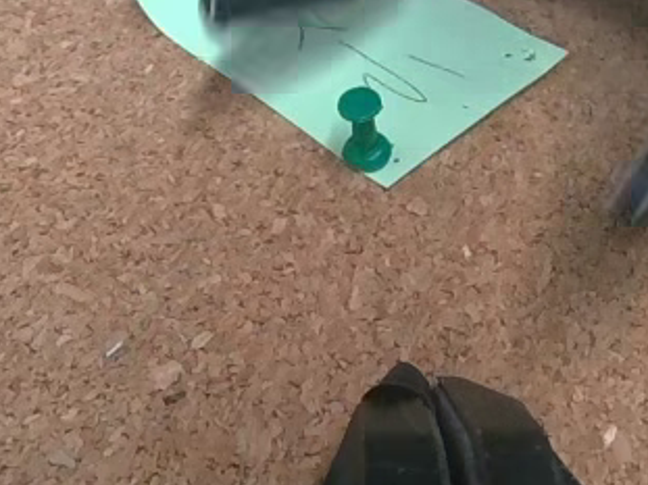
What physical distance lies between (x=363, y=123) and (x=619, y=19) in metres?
0.072

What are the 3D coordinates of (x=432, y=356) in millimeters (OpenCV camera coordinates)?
(15, 16, 110)

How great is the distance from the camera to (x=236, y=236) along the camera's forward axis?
124mm

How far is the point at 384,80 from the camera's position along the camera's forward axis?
0.495ft

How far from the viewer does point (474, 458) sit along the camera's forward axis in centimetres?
7.6

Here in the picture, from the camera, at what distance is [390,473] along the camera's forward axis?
75mm

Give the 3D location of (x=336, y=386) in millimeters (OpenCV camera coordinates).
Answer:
(2, 19, 107)

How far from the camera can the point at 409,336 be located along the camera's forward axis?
11.2 centimetres

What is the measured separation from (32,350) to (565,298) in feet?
0.244

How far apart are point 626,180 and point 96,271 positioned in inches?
3.38

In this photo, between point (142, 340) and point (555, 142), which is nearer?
point (142, 340)

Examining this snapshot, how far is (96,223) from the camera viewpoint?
0.408ft

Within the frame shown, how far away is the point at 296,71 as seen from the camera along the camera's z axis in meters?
0.152

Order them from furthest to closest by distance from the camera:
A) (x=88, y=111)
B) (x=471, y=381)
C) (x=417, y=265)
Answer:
(x=88, y=111)
(x=417, y=265)
(x=471, y=381)

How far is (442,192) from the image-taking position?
5.21 inches

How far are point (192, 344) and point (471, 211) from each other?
4.9 cm

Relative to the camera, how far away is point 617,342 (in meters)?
0.113

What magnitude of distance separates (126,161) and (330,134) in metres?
0.033

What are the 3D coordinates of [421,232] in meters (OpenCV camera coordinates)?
(0.015, -0.001, 0.126)

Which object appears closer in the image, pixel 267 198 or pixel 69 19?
pixel 267 198

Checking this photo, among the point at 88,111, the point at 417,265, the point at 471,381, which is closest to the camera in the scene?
the point at 471,381

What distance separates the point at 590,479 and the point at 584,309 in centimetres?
2.8
